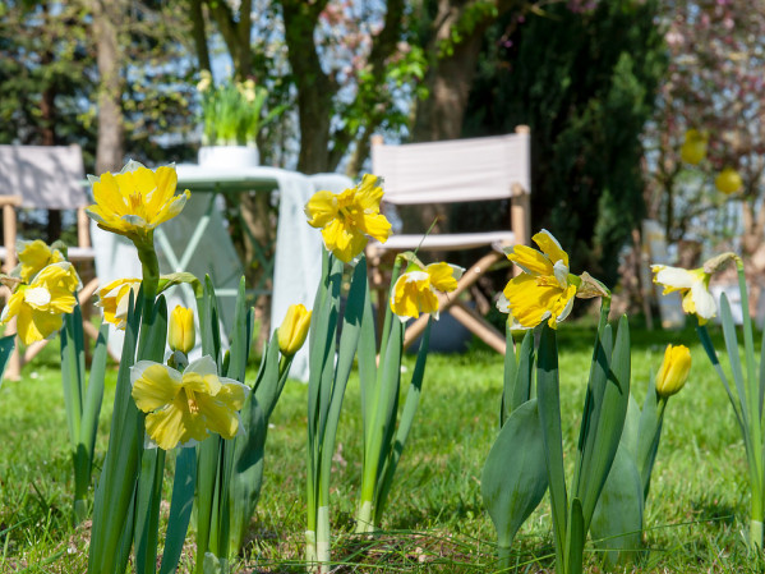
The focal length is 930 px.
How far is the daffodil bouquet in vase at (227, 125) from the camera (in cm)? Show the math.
Endpoints: (231, 79), (231, 167)
Physical size: about 36.2 cm
Apparent size = 167 - 79 = 88 px
Depth = focal length * physical size / apparent size = 930 * 36.2 / 88 = 382.6 cm
